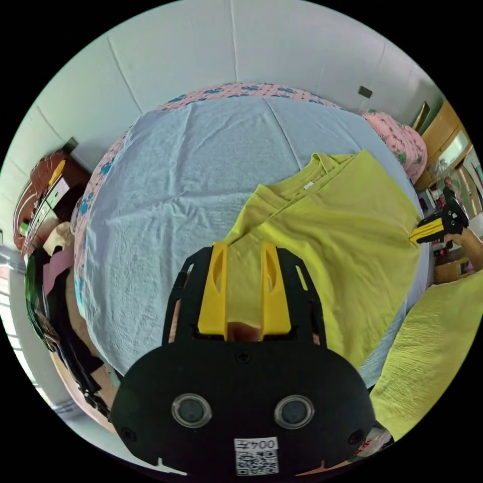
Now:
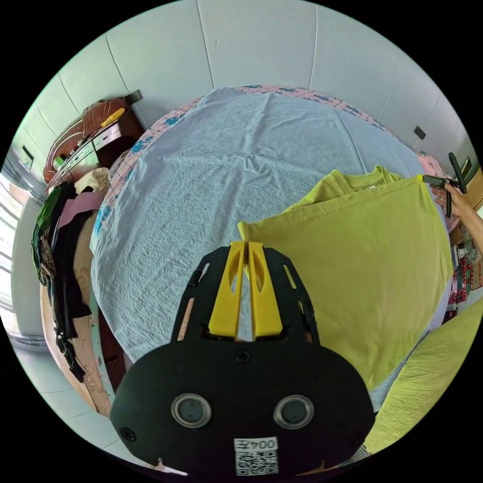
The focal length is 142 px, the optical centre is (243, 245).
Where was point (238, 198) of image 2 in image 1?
[174, 250]
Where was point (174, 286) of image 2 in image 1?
[152, 335]
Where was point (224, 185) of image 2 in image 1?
[159, 239]
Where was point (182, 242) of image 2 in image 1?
[144, 300]
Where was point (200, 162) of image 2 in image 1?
[135, 218]
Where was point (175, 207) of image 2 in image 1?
[129, 270]
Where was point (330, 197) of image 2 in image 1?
[260, 220]
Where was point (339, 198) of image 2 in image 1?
[271, 218]
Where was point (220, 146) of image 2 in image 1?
[148, 193]
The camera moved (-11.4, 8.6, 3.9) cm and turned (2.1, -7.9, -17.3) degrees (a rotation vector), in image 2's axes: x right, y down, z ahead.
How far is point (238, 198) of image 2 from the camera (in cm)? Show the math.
In image 1: (174, 250)
Lens distortion: too large to triangulate
Estimated depth ≈ 31.7 cm
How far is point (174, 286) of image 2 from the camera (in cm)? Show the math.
In image 1: (152, 335)
Lens distortion: too large to triangulate
Estimated depth ≈ 26.8 cm
